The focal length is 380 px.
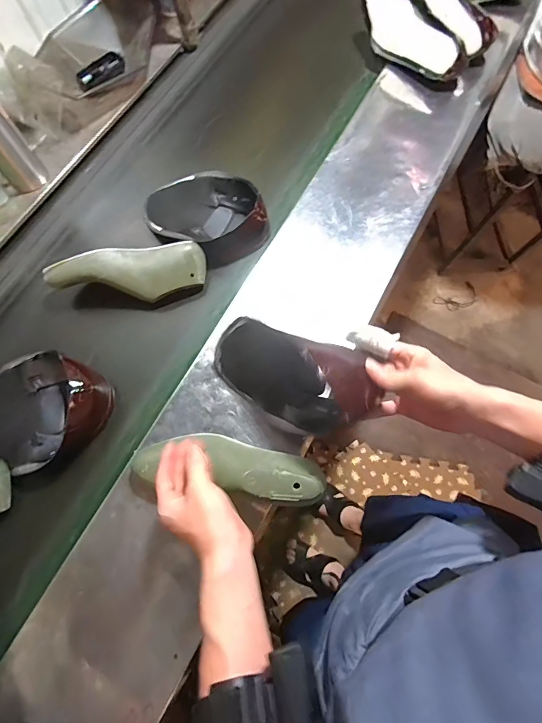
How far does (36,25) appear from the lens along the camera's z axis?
81.2 cm

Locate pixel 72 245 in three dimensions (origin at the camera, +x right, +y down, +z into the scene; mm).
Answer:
(-466, -272, 882)

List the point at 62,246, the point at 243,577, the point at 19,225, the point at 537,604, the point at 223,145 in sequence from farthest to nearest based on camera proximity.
the point at 223,145
the point at 62,246
the point at 19,225
the point at 243,577
the point at 537,604

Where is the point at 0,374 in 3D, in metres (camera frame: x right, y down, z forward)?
(-0.469, 0.023, 0.651)

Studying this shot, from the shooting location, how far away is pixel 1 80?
0.806 meters

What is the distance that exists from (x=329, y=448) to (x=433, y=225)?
40.11 inches

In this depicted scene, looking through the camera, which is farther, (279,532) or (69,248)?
(279,532)

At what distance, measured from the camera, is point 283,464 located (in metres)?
0.502

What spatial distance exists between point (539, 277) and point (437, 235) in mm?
438

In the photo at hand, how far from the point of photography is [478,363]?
54.12 inches

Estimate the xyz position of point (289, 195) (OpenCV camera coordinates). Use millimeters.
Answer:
(40, -361, 816)

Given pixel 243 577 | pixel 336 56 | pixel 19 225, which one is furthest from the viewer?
pixel 336 56

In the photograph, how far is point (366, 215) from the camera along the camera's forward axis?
74.4cm

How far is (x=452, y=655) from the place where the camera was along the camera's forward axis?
265 millimetres

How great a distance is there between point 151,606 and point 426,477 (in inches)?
42.58

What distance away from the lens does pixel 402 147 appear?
2.610ft

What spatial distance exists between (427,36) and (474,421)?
83.8 cm

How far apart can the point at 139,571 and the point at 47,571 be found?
148 mm

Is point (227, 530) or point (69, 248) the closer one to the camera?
point (227, 530)

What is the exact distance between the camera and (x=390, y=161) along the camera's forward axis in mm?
782

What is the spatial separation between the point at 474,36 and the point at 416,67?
0.411 ft

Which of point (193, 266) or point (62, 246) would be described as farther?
point (62, 246)

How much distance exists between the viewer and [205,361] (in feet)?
2.043
